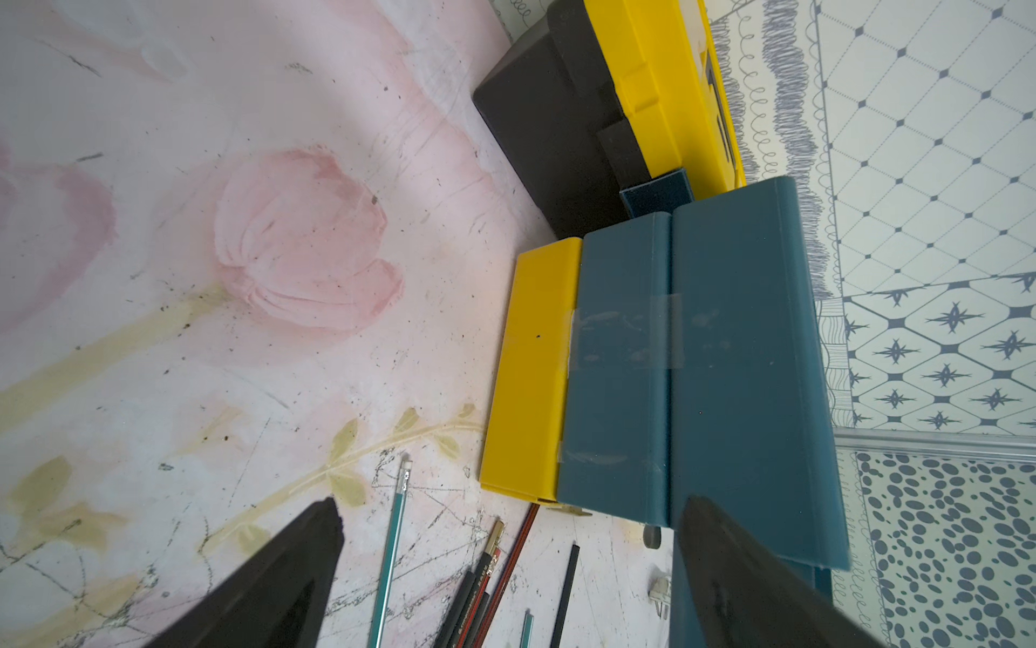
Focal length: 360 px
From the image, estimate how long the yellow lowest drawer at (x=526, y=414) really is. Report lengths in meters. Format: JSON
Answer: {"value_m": 0.201}
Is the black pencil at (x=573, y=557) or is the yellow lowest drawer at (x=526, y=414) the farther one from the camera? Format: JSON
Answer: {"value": "black pencil"}
